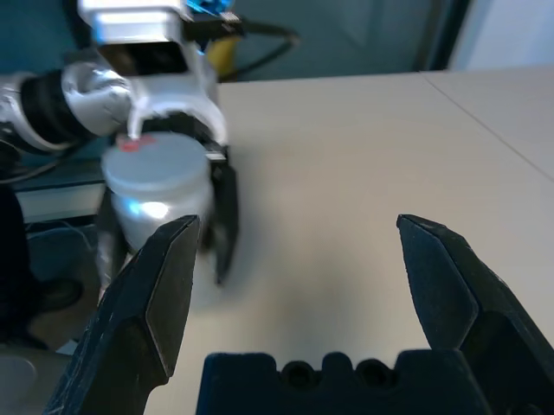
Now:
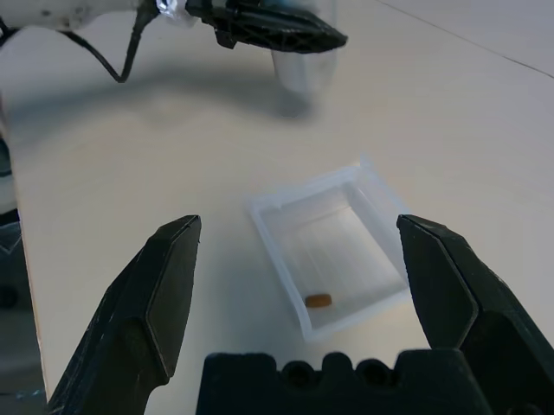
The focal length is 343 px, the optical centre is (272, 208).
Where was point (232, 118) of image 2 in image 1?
[314, 245]
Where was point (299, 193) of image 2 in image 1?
hidden
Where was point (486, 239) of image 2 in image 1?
out of view
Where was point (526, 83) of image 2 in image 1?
out of view
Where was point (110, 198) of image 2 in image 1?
hidden
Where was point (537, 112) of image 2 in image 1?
out of view
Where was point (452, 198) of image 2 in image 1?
out of view
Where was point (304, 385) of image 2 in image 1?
on the gripper
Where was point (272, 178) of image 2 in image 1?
[336, 340]
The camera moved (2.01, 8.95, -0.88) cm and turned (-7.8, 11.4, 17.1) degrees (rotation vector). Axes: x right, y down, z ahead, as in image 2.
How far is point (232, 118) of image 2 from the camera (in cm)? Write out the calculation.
Same point in image 1: (314, 245)
Lens distortion: small
Corrected for the turn = (314, 245) rotated by (7.8, -11.4, -17.1) degrees = (248, 195)
Disparity in y = 195 - 118 = 77 px
Pixels from centre = 195 - 208 = -13 px
Depth = (focal length · move down - pixels from centre · move ahead) / disparity = (343 · 8.95 - (-13) · (-0.88)) / 77 = (3069.85 - 11.44) / 77 = 3058.41 / 77 = 39.7 cm
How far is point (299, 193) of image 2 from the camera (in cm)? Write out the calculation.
Same point in image 1: hidden, so can't triangulate
Depth ≈ 30.6 cm
